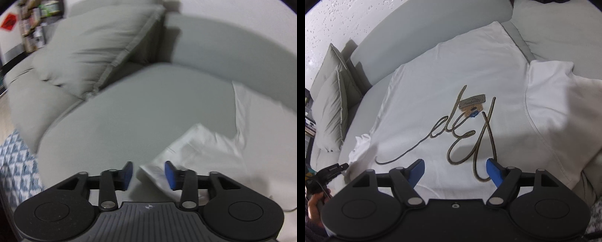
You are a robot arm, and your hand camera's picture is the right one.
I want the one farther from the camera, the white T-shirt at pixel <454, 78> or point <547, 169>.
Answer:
white T-shirt at pixel <454, 78>
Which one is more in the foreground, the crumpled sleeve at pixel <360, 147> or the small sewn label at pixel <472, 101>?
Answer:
small sewn label
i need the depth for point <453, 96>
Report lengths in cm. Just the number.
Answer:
25.9
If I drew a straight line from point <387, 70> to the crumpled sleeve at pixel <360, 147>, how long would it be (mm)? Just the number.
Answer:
433
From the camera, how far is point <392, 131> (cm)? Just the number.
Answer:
29.7
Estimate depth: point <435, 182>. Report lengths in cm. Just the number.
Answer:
17.3
